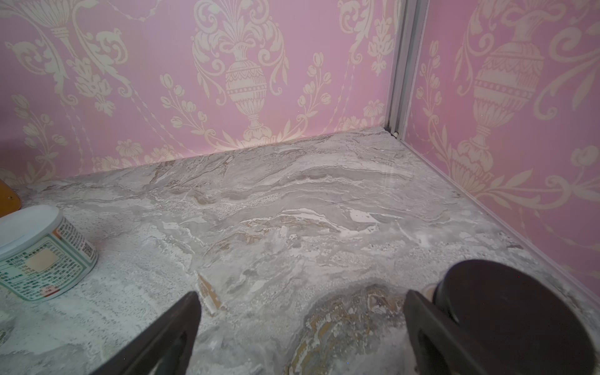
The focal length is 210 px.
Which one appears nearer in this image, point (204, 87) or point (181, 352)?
point (181, 352)

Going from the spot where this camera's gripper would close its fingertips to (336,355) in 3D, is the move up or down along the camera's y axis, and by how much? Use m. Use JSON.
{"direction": "down", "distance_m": 0.071}

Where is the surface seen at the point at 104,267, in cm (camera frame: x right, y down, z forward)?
(-23.0, 9.2, 24.7)

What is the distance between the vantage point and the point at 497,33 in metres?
0.28

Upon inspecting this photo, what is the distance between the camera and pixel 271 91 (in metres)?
0.44

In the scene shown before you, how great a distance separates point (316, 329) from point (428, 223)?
171mm

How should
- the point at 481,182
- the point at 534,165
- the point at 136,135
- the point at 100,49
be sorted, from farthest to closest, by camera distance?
the point at 136,135 > the point at 100,49 > the point at 481,182 > the point at 534,165

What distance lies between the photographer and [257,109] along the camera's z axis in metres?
0.46

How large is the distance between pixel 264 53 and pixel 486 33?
13.66 inches

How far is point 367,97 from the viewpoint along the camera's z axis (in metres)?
0.48

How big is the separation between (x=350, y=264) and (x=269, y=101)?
1.173 feet

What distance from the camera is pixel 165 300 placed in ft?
0.68

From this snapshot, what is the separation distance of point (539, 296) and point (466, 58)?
1.197 ft

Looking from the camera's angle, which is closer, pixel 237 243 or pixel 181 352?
pixel 181 352

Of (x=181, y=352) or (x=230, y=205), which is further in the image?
(x=230, y=205)

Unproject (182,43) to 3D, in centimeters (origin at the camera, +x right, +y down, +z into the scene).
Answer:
(-21.0, -23.4, 37.6)

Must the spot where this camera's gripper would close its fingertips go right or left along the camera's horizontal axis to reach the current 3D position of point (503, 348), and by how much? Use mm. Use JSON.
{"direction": "right", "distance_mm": 65}

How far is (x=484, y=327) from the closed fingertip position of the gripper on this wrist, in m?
0.07

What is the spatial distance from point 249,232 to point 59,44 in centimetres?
44.7

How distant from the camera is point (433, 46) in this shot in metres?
0.38

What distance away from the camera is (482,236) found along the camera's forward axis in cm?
22.7

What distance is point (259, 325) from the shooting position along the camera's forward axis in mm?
181

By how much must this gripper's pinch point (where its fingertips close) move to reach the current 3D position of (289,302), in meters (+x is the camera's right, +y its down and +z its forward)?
(-0.011, 0.052, 0.099)

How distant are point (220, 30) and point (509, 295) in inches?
18.62

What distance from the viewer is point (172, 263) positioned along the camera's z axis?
0.791ft

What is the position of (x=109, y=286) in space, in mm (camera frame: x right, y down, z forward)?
(-206, 103, 226)

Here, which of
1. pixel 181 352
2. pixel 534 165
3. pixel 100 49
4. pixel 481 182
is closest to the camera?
pixel 181 352
